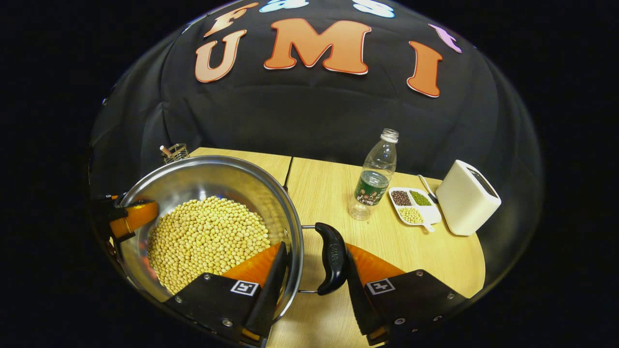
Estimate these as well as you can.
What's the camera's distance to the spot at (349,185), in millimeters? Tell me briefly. 449 mm, roughly.
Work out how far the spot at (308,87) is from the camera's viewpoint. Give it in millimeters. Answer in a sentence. It's roughly 451 mm from the lens.
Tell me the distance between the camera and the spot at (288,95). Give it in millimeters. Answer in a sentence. That's 471 mm.
